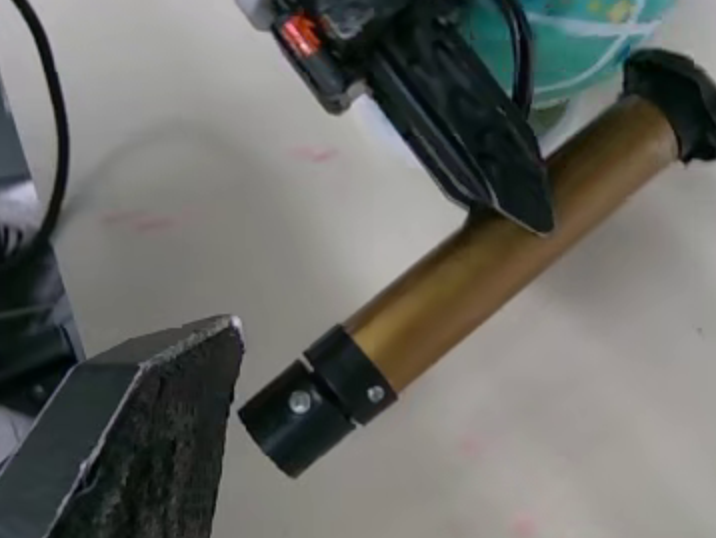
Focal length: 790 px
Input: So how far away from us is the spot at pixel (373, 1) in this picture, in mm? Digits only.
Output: 222
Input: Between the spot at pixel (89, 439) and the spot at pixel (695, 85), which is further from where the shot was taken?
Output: spot at pixel (695, 85)
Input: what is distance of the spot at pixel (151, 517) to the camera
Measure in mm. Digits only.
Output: 74
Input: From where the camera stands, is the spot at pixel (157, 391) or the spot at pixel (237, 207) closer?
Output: spot at pixel (157, 391)
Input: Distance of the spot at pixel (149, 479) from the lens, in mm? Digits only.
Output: 74
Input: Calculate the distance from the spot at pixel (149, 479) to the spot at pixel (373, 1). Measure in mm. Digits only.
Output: 177
